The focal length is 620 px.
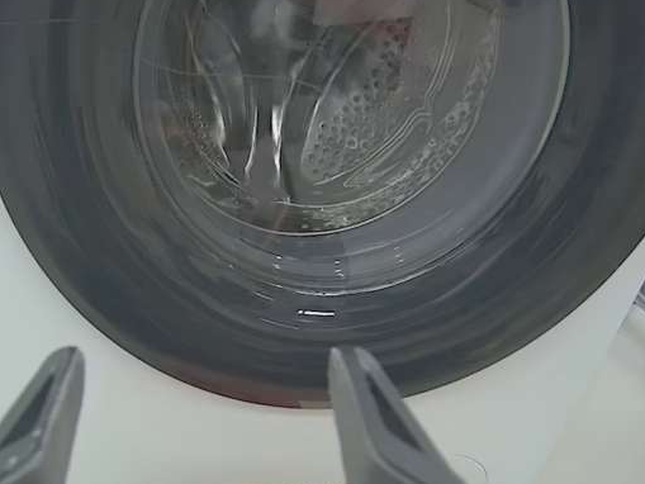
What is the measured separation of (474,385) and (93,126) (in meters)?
0.415

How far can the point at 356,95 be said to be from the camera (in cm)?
50.6

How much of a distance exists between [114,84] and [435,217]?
27.7 cm

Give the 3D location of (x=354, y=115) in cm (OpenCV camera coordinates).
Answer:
(2.2, -9.4, 51.1)

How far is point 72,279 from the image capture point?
0.439m

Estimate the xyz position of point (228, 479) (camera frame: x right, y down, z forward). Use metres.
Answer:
(-0.090, 0.237, 0.592)

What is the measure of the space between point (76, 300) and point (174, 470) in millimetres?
224

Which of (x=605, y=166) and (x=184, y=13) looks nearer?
(x=184, y=13)

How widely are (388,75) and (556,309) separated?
234mm

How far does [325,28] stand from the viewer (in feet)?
1.566

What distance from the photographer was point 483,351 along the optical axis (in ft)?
1.810

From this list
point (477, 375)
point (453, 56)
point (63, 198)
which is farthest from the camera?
point (477, 375)

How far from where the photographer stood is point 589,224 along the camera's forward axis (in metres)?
0.525

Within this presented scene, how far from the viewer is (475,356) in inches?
21.75

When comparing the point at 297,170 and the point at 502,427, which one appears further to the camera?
the point at 502,427

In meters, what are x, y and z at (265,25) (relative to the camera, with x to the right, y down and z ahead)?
(-0.041, -0.149, 0.463)

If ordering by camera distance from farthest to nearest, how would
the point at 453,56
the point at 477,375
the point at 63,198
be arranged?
the point at 477,375, the point at 453,56, the point at 63,198

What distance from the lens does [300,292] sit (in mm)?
513

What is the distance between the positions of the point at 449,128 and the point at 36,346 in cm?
37.7

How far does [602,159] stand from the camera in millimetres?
510

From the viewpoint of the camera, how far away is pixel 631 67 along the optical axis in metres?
0.484

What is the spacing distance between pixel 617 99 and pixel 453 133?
110 mm

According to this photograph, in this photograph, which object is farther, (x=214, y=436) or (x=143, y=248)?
(x=214, y=436)
